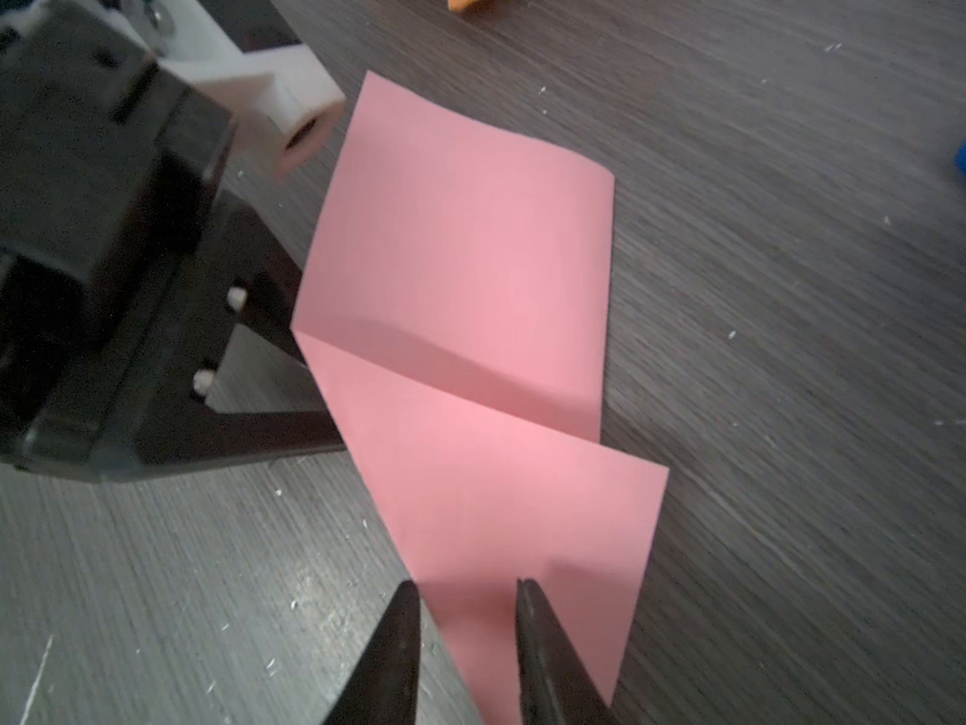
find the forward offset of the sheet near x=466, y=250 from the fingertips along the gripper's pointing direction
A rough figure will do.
10 cm

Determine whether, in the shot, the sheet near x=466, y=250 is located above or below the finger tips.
Above

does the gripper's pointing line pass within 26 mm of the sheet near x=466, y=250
No

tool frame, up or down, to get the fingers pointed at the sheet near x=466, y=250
Up

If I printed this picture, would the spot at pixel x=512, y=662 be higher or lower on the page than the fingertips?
Lower

